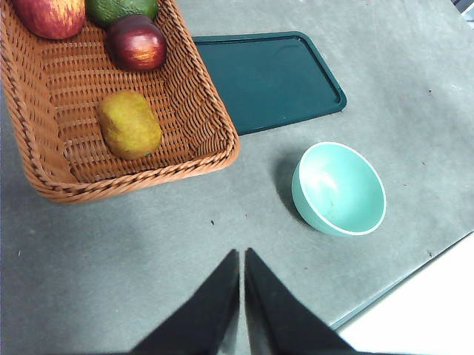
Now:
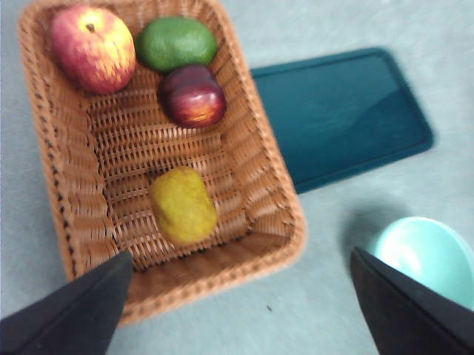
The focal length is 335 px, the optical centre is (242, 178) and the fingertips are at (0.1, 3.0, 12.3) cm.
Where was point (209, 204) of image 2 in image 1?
[153, 119]
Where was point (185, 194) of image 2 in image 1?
[131, 107]
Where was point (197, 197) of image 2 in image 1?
[143, 111]
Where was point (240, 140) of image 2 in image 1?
[181, 81]
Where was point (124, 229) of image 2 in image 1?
[74, 149]
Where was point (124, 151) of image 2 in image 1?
[74, 88]
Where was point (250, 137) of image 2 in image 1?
[189, 75]
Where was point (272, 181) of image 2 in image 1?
[210, 107]
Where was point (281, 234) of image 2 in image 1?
[218, 148]
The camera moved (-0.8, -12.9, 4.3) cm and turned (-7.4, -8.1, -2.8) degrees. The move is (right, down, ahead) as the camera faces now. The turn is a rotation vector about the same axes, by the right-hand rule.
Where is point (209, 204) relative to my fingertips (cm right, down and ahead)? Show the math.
Match in image 1: (153, 119)
Lens distortion: small
Without the rotation = (153, 119) rotated by (7.4, 8.1, 2.8) degrees = (204, 72)
Shift in y = 72 - 204 = -132 px
Pixels from centre = 72 - 178 = -106 px
Depth = (focal length * move down - pixels from centre * move ahead) / shift = (335 * (-12.9) - (-106) * 4.3) / (-132) = (-4321.5 - (-455.8)) / (-132) = -3865.7 / (-132) = 29.3 cm
Right of the camera = (x - centre x) * depth / focal length = (209 - 242) * 29.3 / 335 = -2.9 cm
Down from the camera = (y - centre y) * depth / focal length = (204 - 178) * 29.3 / 335 = 2.3 cm
Offset = (right, down, depth) - fingertips = (-2.9, 2.3, 29.3) - (0.1, 3.0, 12.3) = (-3.0, -0.7, 17.0) cm
Between the fingers? no
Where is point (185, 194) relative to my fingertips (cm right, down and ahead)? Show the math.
Match in image 1: (131, 107)
Lens distortion: small
Without the rotation = (131, 107) rotated by (7.4, 8.1, 2.8) degrees = (183, 59)
Shift in y = 59 - 194 = -135 px
Pixels from centre = 59 - 178 = -119 px
Depth = (focal length * move down - pixels from centre * move ahead) / shift = (335 * (-12.9) - (-119) * 4.3) / (-135) = (-4321.5 - (-511.7)) / (-135) = -3809.8 / (-135) = 28.2 cm
Right of the camera = (x - centre x) * depth / focal length = (185 - 242) * 28.2 / 335 = -4.8 cm
Down from the camera = (y - centre y) * depth / focal length = (194 - 178) * 28.2 / 335 = 1.3 cm
Offset = (right, down, depth) - fingertips = (-4.8, 1.3, 28.2) - (0.1, 3.0, 12.3) = (-4.9, -1.7, 15.9) cm
Between the fingers? no
